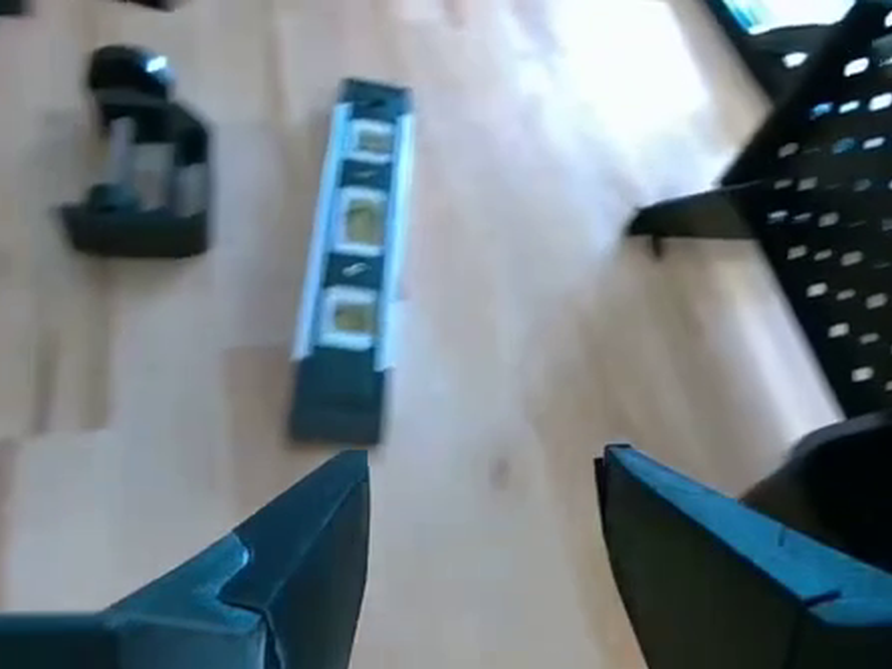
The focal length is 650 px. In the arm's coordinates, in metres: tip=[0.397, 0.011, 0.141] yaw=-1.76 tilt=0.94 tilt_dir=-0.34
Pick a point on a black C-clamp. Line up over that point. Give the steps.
Black C-clamp: pixel (143, 185)
Spot straight below the gripper: (373, 636)
Error right in the picture ≈ -0.118 m
Error up in the picture ≈ 0.183 m
Picture right, in the arm's axes = (cos(yaw), sin(yaw)) = (cos(-1.76), sin(-1.76)) = (-0.188, -0.982)
Picture up, in the arm's axes = (-sin(yaw), cos(yaw)) = (0.982, -0.188)
Move = error right × picture right + error up × picture up = -0.118 × (-0.188, -0.982) + 0.183 × (0.982, -0.188) = (0.202, 0.081) m
Target = tip + move = (0.397, 0.011) + (0.202, 0.081) = (0.599, 0.092) m
Distance to move = √(0.202² + 0.081²) = 0.218 m
Lined up before moving (within 0.02 m)? 0.218 ≥ 0.02, so no
